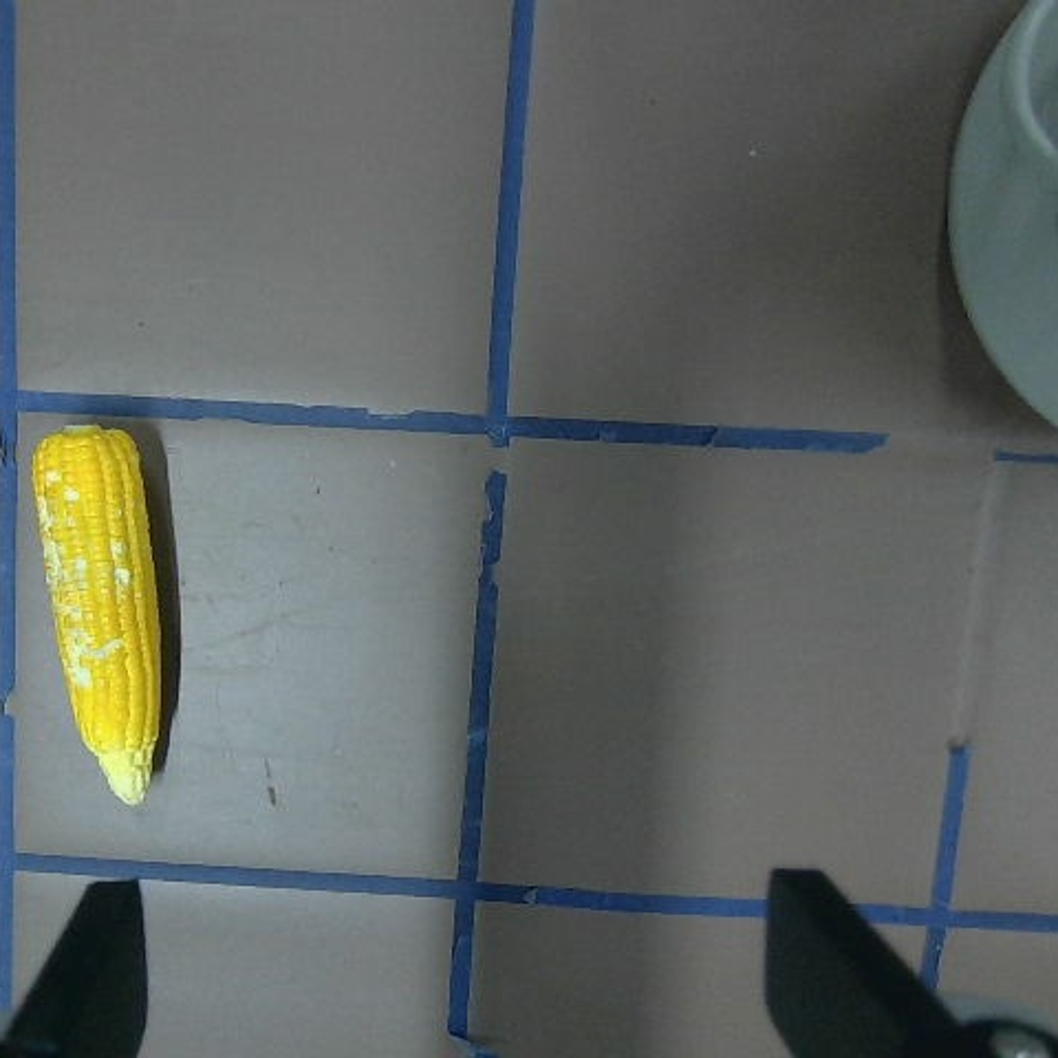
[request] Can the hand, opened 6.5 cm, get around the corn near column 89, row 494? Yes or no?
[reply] yes
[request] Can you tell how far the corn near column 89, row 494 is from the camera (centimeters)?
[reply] approximately 46.0 cm
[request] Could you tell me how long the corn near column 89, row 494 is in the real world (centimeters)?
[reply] approximately 18.1 cm
